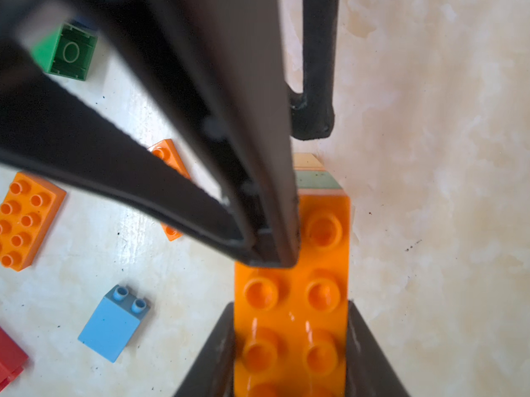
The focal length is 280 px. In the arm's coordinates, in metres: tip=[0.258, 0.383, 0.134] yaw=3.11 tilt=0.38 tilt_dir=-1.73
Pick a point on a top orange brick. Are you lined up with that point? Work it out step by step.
Top orange brick: pixel (292, 329)
Where the gripper would land: (287, 319)
Offset right in the image ~ 0.000 m
Offset up in the image ~ 0.012 m (as if seen from straight overhead; perspective puts the point's pixel below the landing spot)
Image right, in the arm's axes = (cos(yaw), sin(yaw)) = (cos(3.11), sin(3.11)) = (-1.000, 0.032)
Image up, in the arm's axes = (-sin(yaw), cos(yaw)) = (-0.032, -1.000)
Move = offset right * image right + offset up * image up = 0.000 * (-1.000, 0.032) + 0.012 * (-0.032, -1.000) = (0.000, -0.012) m
Target = tip + move = (0.258, 0.383) + (0.000, -0.012) = (0.258, 0.371) m
Distance to move = sqrt(0.000**2 + (-0.012)**2) = 0.012 m
Lined up (within 0.02 m)? 0.012 < 0.02, so yes
